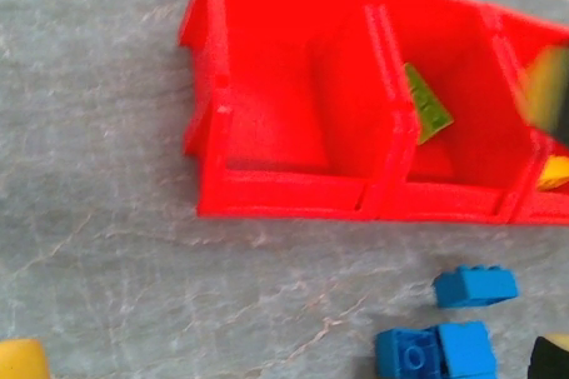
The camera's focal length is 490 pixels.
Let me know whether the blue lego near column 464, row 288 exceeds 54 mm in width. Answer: No
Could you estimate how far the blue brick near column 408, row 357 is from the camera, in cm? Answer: 30.5 cm, roughly.
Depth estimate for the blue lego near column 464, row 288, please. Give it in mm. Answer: Roughly 331 mm from the viewpoint.
